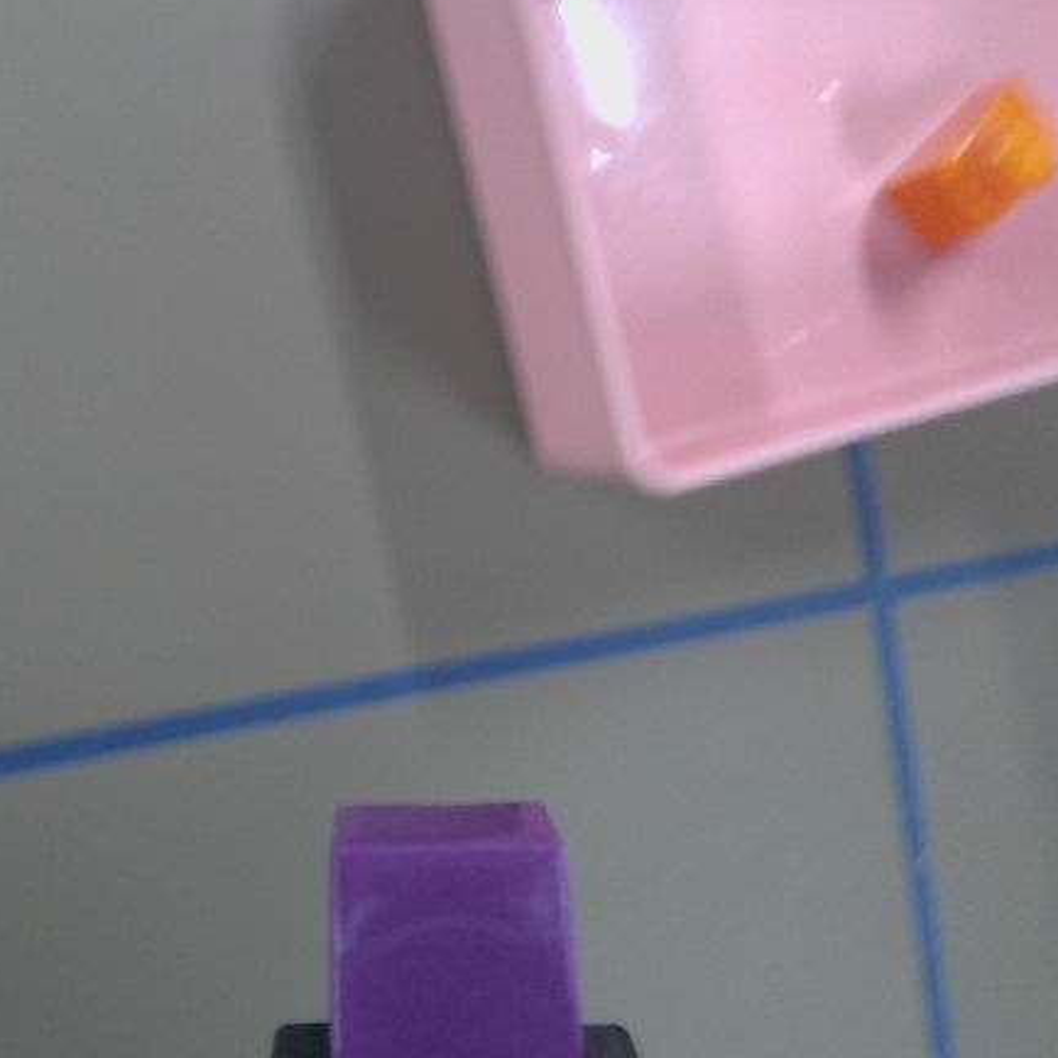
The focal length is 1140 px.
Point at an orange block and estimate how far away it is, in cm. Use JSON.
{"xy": [990, 157], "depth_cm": 41.7}
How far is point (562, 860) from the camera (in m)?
0.143
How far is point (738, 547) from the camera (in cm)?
43.2
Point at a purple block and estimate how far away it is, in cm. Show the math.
Position in the image: (451, 946)
Endpoints: (334, 930), (571, 930)
Size in the image = 571 - 334 = 237 px
Real size ≈ 3.0 cm
Distance from the camera = focal length * real size / size in the image = 1140 * 3.0 / 237 = 14.4 cm
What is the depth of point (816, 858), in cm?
43.2
